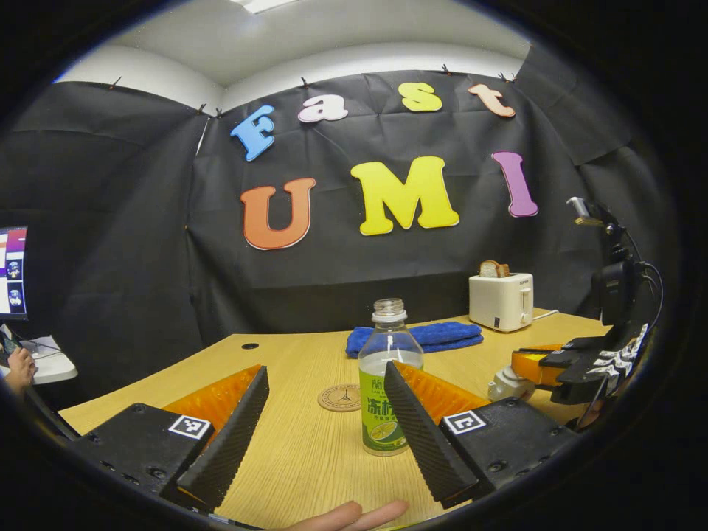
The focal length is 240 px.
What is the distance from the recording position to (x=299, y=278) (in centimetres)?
73.1

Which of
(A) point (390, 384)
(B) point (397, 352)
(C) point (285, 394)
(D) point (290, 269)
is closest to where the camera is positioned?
(A) point (390, 384)

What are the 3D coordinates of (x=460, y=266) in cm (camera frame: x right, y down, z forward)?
(34.4, 0.2, 70.3)

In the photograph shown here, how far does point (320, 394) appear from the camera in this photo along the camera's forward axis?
1.061ft

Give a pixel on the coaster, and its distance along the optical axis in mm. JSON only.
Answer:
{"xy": [339, 397], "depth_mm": 311}

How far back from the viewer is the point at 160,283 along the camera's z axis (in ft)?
2.065

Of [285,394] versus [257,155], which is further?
[257,155]

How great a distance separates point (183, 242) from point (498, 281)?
3.513ft

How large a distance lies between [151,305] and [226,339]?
316mm

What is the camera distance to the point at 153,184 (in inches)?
24.53

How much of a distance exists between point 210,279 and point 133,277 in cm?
30.5

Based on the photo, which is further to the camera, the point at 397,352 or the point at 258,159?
the point at 258,159

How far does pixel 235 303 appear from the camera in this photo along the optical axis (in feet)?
2.459

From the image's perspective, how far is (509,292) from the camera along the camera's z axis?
47.8 centimetres

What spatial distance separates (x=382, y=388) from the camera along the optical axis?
0.561 feet

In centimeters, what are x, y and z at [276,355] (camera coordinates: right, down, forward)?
(-18.1, 24.9, 50.9)

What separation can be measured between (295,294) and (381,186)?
0.488 meters

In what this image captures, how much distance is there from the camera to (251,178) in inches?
31.74
